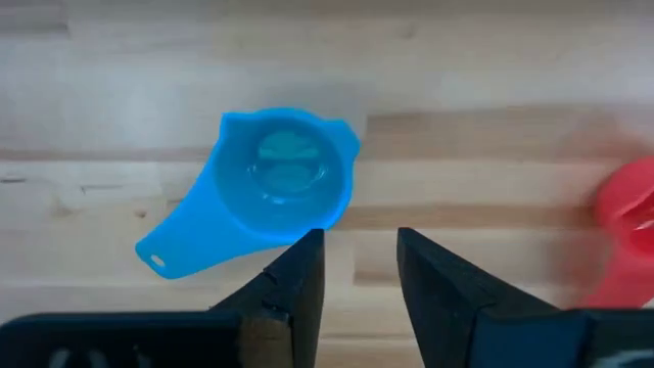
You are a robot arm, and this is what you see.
Query: In this image, how far are the gripper's fingertips from the light blue cup near (x=271, y=190)? (in mm)
Result: Around 76 millimeters.
